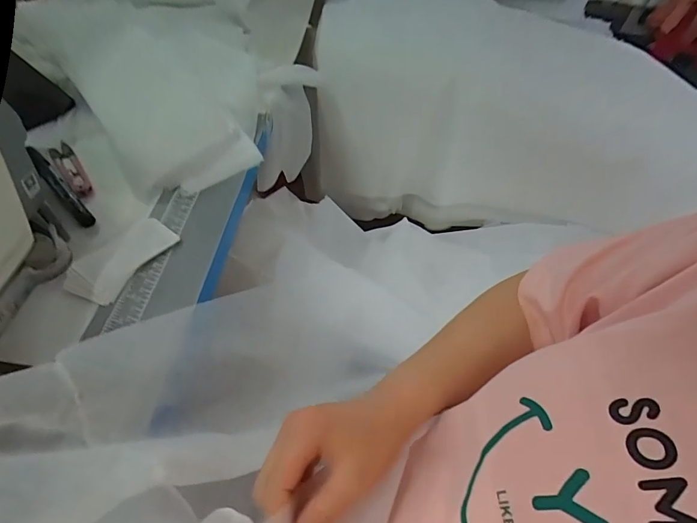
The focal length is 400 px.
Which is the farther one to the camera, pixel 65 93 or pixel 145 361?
pixel 65 93

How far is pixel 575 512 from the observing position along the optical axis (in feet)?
0.59

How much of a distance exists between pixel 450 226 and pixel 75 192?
935 millimetres

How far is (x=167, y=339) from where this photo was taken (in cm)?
32.1

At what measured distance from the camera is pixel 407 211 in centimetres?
110.9

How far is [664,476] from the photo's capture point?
0.17 meters

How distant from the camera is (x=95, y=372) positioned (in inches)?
10.40

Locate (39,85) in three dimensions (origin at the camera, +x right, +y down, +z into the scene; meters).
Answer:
(-0.386, -0.220, 0.501)

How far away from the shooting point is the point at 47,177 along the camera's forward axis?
41.4 centimetres

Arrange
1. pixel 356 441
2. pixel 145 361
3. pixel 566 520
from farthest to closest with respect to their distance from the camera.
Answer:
pixel 145 361 → pixel 356 441 → pixel 566 520

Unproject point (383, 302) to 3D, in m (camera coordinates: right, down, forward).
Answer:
(0.052, 0.060, 0.591)

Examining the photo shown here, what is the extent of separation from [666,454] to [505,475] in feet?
0.24

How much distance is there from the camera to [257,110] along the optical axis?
53.9 centimetres

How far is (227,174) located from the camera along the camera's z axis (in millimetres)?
492

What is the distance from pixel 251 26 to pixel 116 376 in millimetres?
933

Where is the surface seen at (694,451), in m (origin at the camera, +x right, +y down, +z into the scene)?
(0.149, 0.082, 0.173)

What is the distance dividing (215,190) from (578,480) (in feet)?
1.34

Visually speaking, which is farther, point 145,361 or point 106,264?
point 106,264

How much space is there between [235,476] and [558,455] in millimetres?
216

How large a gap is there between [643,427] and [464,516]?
0.346 feet

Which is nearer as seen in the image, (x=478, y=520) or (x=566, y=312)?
(x=478, y=520)

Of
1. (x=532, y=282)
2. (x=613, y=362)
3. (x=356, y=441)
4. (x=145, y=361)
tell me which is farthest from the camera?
(x=532, y=282)

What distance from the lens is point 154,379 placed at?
0.30m
